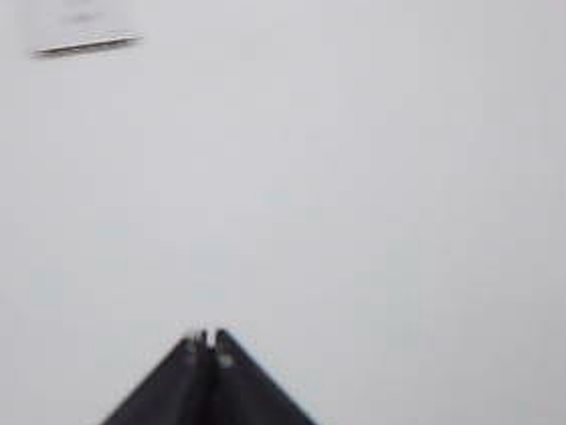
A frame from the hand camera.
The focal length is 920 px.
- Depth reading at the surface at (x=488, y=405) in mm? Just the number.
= 860
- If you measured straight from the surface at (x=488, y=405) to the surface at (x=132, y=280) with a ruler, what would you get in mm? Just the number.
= 343
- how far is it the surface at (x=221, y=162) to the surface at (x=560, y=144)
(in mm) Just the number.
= 322
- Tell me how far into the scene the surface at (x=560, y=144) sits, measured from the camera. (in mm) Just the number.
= 883
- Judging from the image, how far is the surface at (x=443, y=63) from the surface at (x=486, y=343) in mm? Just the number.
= 259
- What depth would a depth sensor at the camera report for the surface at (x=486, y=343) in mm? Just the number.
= 863
